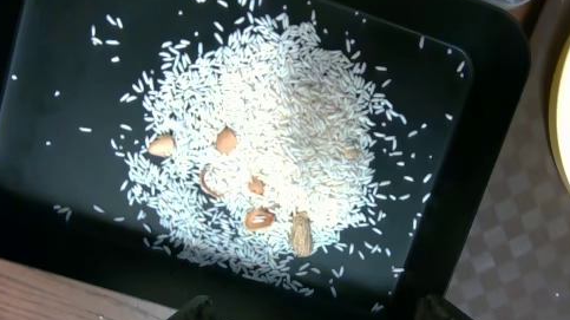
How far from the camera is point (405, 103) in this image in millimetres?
217

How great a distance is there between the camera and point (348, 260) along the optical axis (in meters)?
0.225

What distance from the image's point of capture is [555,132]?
0.672 feet

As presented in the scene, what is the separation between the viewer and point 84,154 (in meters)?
0.226

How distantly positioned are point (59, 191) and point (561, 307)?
31.2 cm

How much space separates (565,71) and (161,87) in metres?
0.225

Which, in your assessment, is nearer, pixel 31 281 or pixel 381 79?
pixel 381 79

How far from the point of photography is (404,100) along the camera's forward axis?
0.217m

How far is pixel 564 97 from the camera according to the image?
20.8 centimetres

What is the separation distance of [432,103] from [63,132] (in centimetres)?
21.0

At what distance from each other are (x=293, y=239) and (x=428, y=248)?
0.079m

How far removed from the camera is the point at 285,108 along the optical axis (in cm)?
21.5

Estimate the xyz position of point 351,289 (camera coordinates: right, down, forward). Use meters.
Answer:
(0.040, 0.079, 0.227)

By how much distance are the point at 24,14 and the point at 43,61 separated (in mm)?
26

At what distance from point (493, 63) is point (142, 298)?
0.716 feet

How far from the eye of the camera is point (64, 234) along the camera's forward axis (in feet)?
0.747

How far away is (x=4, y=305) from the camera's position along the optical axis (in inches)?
9.37

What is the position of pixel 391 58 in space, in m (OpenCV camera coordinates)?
(0.060, -0.057, 0.215)

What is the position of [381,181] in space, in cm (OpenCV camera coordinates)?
(5.7, 1.2, 22.0)
